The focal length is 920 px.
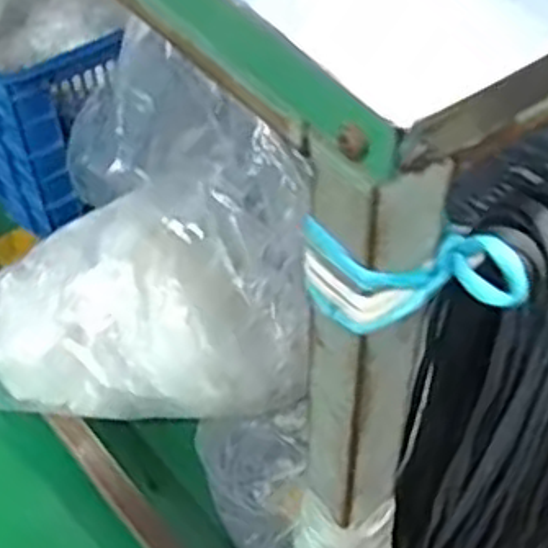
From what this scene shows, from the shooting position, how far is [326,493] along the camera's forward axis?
1.297 feet

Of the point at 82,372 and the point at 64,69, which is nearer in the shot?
the point at 82,372

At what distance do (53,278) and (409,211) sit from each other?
0.727 metres

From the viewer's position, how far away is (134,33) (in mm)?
1035

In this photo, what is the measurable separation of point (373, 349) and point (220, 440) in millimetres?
722

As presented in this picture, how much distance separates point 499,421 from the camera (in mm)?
398

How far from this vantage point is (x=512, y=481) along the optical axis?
0.451m

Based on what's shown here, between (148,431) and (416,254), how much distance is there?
849 mm

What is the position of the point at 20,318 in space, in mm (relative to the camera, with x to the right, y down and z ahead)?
(-259, 47, 959)

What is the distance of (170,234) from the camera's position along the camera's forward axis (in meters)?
0.949

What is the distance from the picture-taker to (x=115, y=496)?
0.992m

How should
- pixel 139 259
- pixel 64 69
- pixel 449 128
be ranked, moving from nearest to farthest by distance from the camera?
pixel 449 128, pixel 139 259, pixel 64 69

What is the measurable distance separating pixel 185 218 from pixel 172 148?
195 millimetres

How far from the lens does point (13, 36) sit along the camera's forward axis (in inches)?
50.60

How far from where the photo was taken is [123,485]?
3.328 ft

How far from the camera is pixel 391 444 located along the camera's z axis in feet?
1.228

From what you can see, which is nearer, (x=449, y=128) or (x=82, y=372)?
(x=449, y=128)

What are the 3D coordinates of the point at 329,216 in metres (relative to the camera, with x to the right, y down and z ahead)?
(0.017, -0.016, 0.277)

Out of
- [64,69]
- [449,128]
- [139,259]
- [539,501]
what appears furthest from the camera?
[64,69]

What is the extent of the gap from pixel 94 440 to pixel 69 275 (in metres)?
0.201

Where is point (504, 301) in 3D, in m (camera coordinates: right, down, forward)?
(0.068, 0.008, 0.270)

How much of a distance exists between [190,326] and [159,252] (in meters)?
0.088

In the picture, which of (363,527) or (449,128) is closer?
(449,128)
